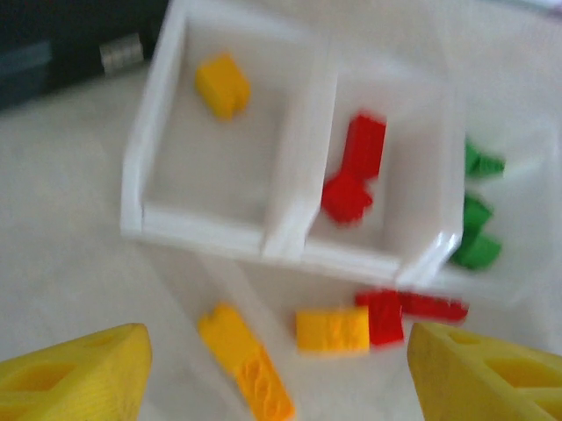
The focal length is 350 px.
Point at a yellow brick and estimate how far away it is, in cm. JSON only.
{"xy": [221, 84], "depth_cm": 28.6}
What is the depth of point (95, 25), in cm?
23.4
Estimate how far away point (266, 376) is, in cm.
27.4
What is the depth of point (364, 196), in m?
0.302
